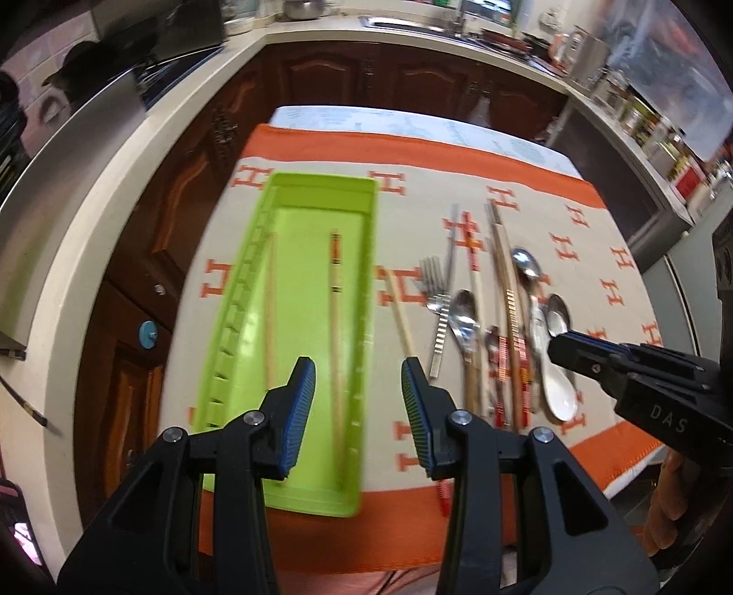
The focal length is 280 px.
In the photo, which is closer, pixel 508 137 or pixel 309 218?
pixel 309 218

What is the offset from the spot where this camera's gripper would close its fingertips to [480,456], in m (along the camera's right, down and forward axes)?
(0.032, 0.009, -0.071)

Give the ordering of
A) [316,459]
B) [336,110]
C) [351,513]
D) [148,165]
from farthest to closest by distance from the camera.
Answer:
[336,110] → [148,165] → [316,459] → [351,513]

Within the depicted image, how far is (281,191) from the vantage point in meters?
0.290

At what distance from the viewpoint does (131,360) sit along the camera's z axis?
0.254 meters

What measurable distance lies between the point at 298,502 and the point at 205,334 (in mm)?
165

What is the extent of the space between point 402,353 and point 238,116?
66.2cm

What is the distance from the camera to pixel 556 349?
0.137m

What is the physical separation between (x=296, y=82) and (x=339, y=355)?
896 millimetres

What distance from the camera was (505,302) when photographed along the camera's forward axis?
27.1cm

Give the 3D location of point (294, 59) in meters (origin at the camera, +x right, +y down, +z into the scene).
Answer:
(-0.203, -0.711, 0.644)

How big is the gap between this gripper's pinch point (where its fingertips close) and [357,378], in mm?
81

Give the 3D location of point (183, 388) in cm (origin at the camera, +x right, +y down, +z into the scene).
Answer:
(-15.4, 8.8, 20.0)

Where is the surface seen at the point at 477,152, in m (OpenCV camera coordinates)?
(0.200, -0.232, 0.410)

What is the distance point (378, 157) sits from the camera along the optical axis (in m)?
0.369

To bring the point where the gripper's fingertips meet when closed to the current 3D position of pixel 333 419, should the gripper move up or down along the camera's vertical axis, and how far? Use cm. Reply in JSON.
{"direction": "down", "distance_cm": 7.0}

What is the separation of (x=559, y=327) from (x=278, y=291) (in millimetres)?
308

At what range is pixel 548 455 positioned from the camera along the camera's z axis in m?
0.054

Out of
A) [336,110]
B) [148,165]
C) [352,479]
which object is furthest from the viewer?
[336,110]

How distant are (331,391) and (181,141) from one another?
0.415 m

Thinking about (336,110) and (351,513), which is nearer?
(351,513)

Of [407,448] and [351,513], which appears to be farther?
[407,448]

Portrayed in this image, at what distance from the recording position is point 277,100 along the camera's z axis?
771 mm

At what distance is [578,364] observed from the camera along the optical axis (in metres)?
0.119

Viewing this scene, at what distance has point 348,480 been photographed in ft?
0.540

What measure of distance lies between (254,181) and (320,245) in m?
0.137

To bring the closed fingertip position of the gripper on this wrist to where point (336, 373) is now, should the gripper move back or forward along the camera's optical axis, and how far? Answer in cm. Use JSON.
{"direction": "forward", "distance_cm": 9.4}
